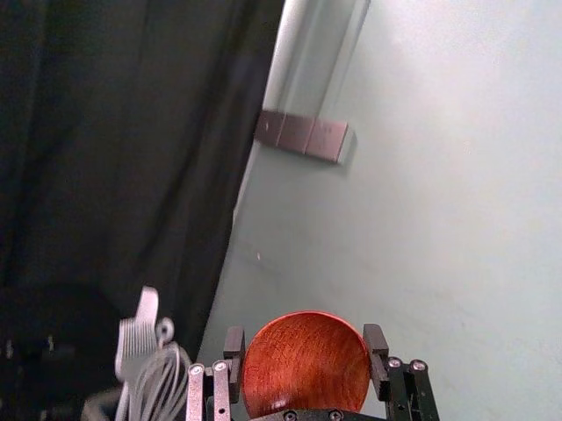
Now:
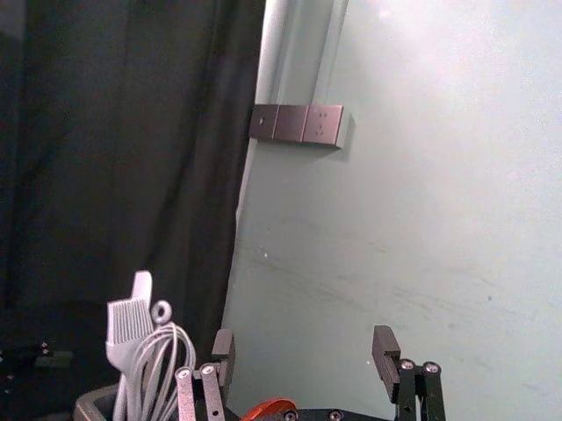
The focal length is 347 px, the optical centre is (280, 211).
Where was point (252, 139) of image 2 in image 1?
[256, 142]
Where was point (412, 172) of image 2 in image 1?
[406, 197]
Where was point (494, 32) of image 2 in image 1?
[500, 75]
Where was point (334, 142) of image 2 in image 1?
[335, 158]
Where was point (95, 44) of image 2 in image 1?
[111, 38]
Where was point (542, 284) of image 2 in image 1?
[512, 319]
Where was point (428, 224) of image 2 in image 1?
[416, 249]
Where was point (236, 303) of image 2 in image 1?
[225, 298]
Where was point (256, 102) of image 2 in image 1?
[264, 107]
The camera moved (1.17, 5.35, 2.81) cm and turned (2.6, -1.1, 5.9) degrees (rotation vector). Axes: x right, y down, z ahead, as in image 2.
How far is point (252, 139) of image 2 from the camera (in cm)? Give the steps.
Match in image 1: (256, 142)
Lens distortion: small
Corrected for the turn = (256, 142) rotated by (-2.6, 1.1, -5.9) degrees = (257, 161)
Disparity in y = 161 − 139 = 22 px
Pixels from centre = 161 − 211 = -50 px
Depth = (focal length × move down − pixels from centre × move ahead) / disparity = (347 × 5.35 − (-50) × 2.81) / 22 = (1856.45 − (-140.5)) / 22 = 1996.95 / 22 = 90.8 cm
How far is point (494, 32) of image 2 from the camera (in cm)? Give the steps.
Match in image 1: (500, 75)
Lens distortion: small
Corrected for the turn = (500, 75) rotated by (-2.6, 1.1, -5.9) degrees = (491, 69)
Disparity in y = 69 − 32 = 37 px
Pixels from centre = 69 − 211 = -142 px
Depth = (focal length × move down − pixels from centre × move ahead) / disparity = (347 × 5.35 − (-142) × 2.81) / 37 = (1856.45 − (-399.02)) / 37 = 2255.47 / 37 = 61.0 cm
